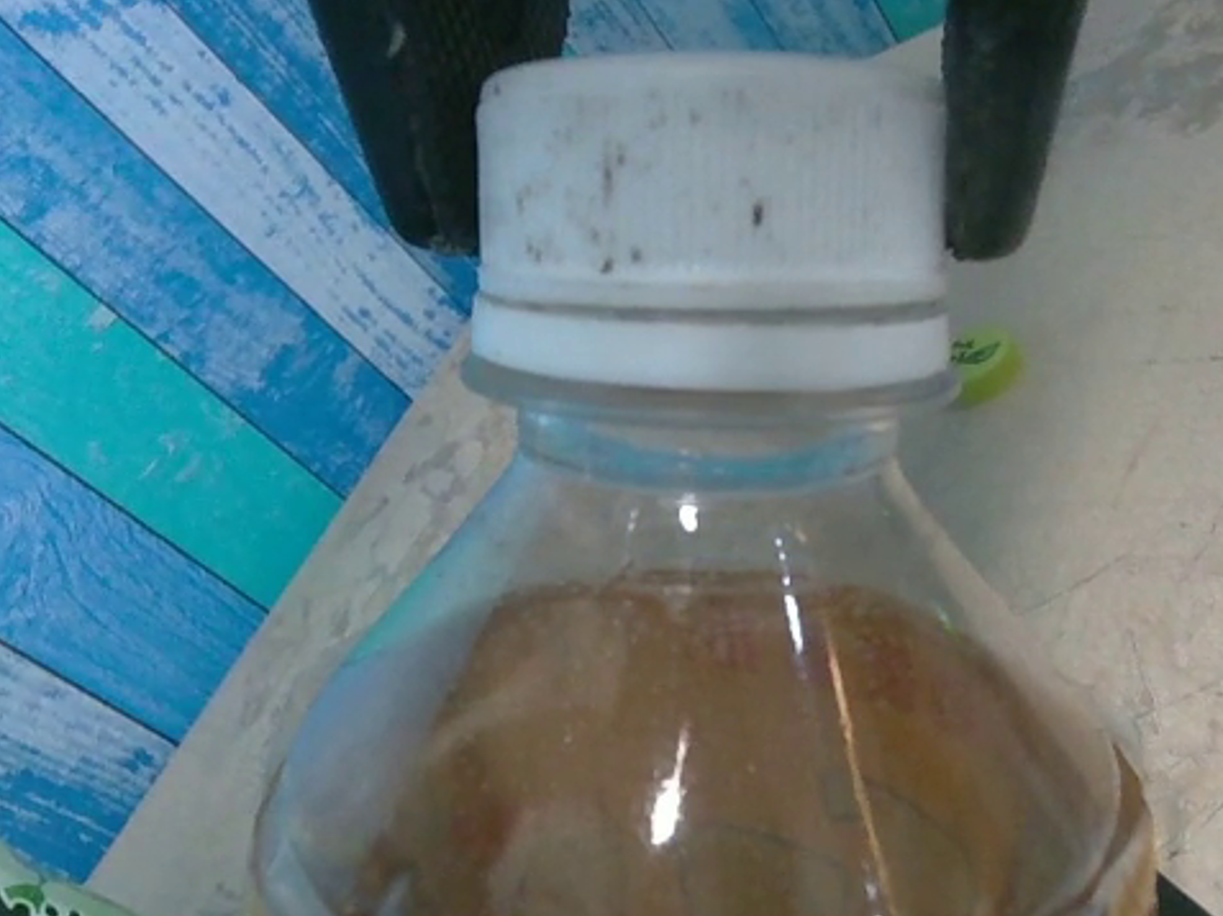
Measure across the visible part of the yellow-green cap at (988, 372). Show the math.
True size ≈ 2.6 cm
Endpoints: (983, 332), (992, 399)
Size in pixels = sqrt((992 - 983)^2 + (399 - 332)^2) = 68 px
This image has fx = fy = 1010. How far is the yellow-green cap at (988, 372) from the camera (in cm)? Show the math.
Distance from the camera = focal length * true size / size in pixels = 1010 * 2.6 / 68 = 38.6 cm
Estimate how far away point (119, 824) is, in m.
0.559
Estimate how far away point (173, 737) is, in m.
0.587
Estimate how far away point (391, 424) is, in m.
0.731
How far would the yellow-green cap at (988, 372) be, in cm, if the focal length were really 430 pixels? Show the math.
Distance from the camera = focal length * true size / size in pixels = 430 * 2.6 / 68 = 16.4 cm
